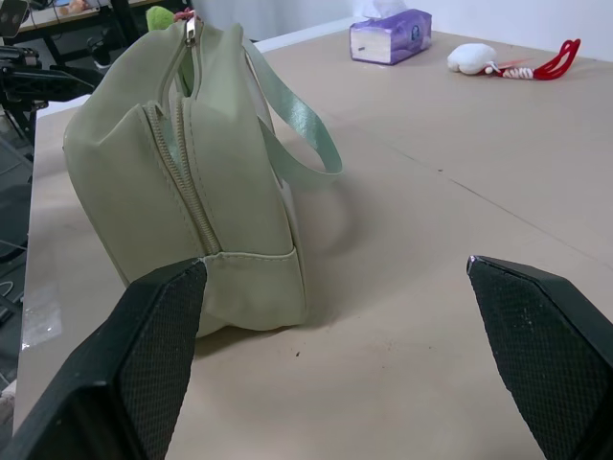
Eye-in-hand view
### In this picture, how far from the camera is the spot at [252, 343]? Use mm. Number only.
226

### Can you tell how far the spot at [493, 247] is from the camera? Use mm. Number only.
259

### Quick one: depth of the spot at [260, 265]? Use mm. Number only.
200

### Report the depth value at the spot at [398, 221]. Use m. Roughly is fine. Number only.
0.30

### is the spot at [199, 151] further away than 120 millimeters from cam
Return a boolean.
true

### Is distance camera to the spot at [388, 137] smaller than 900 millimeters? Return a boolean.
true

